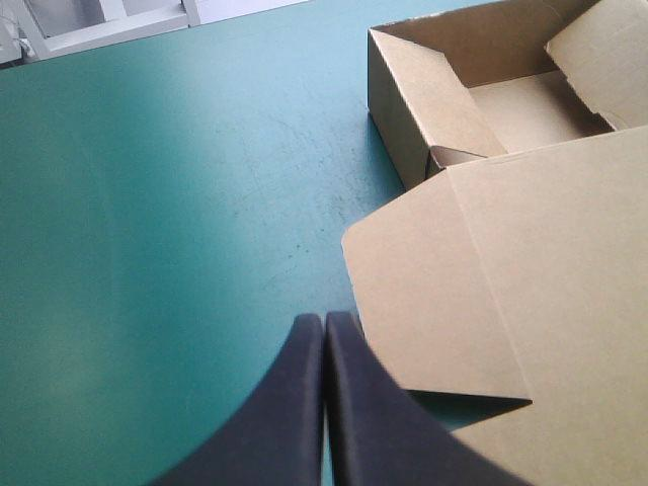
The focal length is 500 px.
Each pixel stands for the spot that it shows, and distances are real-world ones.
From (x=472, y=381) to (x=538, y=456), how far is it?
0.186 ft

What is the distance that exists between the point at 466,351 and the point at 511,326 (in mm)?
35

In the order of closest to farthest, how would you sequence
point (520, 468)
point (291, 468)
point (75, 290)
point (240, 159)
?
point (291, 468) → point (520, 468) → point (75, 290) → point (240, 159)

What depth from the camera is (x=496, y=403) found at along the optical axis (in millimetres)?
363

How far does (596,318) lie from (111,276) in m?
0.396

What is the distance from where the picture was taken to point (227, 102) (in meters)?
0.602

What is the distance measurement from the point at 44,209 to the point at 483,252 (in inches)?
16.90

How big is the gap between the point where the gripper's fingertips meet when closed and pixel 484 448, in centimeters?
25.6

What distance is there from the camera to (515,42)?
55.7 cm

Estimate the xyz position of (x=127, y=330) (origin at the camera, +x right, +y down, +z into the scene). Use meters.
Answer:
(-0.163, 0.095, 0.427)

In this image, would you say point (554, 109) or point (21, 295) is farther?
point (554, 109)

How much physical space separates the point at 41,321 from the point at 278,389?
1.407 feet

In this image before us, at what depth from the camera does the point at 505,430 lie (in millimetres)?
325

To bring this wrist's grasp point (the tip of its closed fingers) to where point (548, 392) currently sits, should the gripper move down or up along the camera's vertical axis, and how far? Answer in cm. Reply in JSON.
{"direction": "down", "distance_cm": 8.2}

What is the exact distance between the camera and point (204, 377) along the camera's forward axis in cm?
39.8

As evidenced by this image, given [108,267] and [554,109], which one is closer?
[108,267]

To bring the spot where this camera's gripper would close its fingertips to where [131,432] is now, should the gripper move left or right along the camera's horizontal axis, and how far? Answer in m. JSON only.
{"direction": "left", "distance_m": 0.141}

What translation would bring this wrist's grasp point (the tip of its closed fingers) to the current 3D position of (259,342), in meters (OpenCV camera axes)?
(-0.051, 0.071, 0.292)

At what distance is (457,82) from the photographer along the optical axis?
520mm

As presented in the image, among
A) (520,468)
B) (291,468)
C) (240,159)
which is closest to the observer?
(291,468)

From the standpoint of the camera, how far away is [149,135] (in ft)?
1.888

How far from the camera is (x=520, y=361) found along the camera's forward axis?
1.105 ft

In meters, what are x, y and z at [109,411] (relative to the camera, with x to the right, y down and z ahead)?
(-0.160, 0.148, 0.386)

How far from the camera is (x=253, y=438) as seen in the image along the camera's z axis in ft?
0.227

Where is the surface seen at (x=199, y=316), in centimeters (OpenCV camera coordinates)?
(-10.3, 8.5, 43.1)

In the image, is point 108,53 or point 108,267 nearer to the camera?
point 108,267

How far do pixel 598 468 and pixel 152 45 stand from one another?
670 millimetres
